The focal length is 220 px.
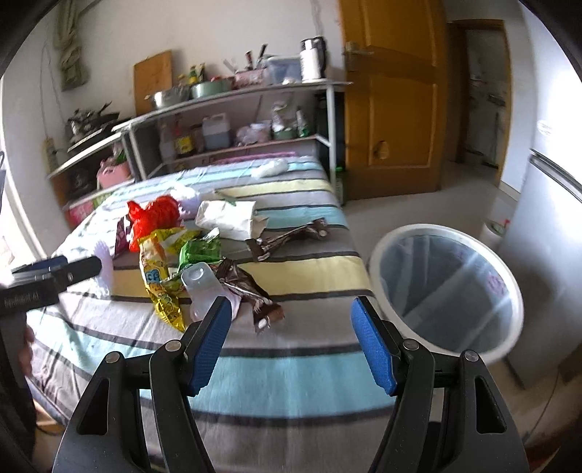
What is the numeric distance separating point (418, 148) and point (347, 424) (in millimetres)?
1566

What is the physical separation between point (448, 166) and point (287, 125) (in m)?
1.968

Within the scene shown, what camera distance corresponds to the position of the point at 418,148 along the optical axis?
3.951 ft

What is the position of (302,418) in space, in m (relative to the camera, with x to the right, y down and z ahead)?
(0.008, 0.107, 0.107)

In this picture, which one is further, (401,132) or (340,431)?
(401,132)

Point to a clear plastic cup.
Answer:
(198, 287)

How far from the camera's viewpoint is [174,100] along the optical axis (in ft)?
2.949

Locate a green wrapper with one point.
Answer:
(200, 251)

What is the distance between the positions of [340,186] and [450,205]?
0.858m

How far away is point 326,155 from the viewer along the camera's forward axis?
128.4 centimetres

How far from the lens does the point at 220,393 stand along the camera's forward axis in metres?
0.121

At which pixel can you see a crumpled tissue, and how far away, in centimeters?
(271, 167), 40.4 centimeters

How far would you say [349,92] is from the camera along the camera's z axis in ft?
3.184

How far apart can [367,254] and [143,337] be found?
37.46 inches

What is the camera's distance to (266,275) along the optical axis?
0.690ft

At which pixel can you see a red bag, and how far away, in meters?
(155, 215), 0.256 meters

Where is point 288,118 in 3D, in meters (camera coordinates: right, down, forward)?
(-0.003, -0.747, 1.180)

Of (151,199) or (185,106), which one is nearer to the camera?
(151,199)

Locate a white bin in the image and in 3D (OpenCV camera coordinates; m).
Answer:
[447, 287], at (0.287, 0.078, 0.326)

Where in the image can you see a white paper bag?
(226, 217)

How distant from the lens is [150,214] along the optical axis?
0.822 feet

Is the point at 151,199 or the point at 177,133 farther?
the point at 177,133

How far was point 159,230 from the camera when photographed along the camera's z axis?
232mm
